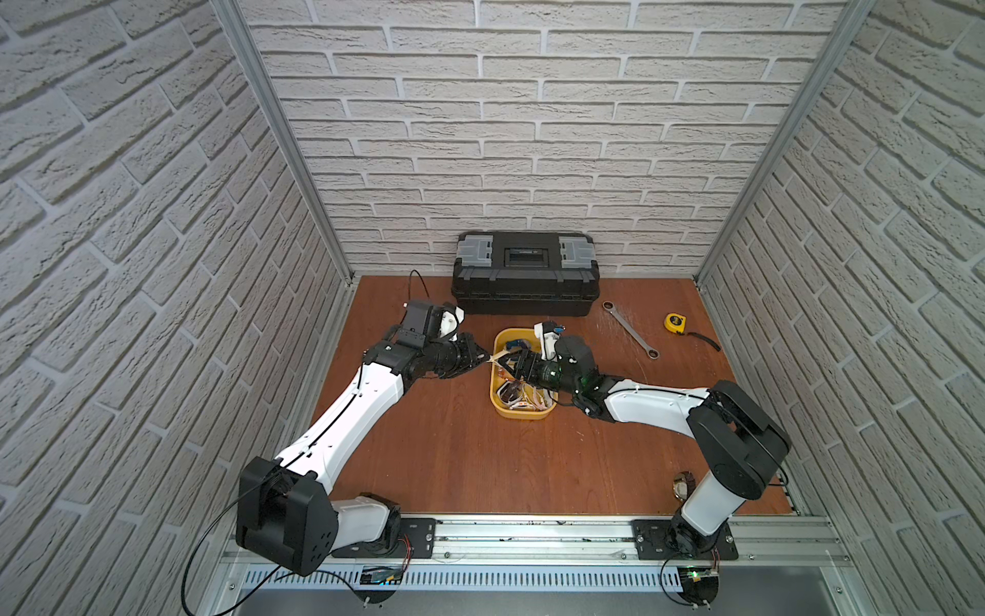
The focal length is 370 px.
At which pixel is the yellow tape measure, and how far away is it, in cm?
(676, 322), 108.8 cm
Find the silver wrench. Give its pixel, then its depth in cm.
(608, 305), 114.7 cm
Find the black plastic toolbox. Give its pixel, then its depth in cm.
(510, 273), 99.6 cm
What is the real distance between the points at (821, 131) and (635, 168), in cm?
38.5
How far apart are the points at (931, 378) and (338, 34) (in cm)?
121.9
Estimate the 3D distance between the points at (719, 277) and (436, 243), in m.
0.91
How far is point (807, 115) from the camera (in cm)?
83.6
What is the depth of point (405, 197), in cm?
104.7
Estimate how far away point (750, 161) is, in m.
0.97
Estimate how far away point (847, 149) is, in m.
0.73
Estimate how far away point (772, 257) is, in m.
0.95
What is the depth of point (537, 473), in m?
0.84
